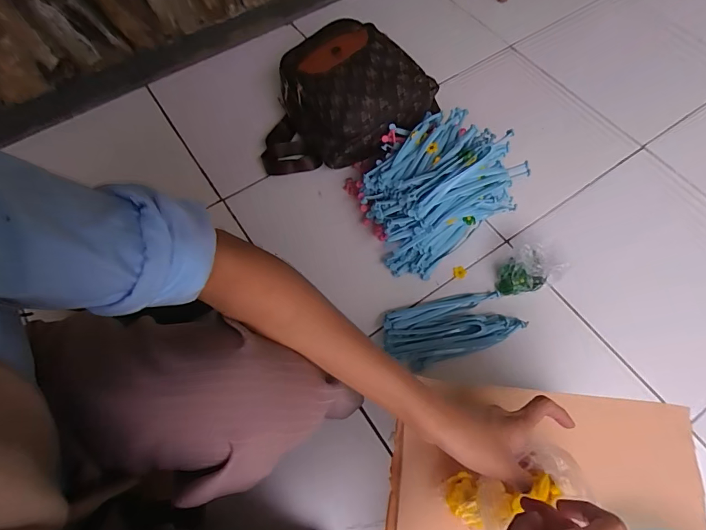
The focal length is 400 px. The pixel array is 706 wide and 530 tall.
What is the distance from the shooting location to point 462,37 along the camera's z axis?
1064mm

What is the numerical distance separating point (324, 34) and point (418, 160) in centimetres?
33.3

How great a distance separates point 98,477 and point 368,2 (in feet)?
3.680

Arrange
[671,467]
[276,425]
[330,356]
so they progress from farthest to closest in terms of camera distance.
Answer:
[671,467] > [330,356] > [276,425]

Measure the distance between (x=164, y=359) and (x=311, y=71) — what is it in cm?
63.3

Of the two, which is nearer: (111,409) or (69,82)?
(111,409)

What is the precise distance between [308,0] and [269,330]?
0.982 m

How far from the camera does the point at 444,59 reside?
110.0 centimetres

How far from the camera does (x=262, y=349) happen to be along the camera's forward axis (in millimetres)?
293

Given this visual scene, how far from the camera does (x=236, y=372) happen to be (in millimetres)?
281

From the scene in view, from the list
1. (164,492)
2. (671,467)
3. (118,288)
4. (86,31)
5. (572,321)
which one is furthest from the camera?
(86,31)

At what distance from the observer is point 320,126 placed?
0.768 m

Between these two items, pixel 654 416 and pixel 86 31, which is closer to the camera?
pixel 654 416

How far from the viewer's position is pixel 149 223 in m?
0.252

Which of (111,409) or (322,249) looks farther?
(322,249)

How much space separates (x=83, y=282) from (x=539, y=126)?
92.3 cm

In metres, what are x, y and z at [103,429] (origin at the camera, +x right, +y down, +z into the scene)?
(-0.221, 0.146, 0.358)

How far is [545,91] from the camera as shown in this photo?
2.894 ft

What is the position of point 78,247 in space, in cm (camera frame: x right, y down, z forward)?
(-14.7, -0.9, 21.5)

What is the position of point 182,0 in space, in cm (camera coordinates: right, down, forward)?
(-35.7, -55.4, 84.4)

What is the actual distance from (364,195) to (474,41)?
64.2 centimetres

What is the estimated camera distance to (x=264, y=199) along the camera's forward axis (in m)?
0.812

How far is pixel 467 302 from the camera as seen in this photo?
2.286 feet
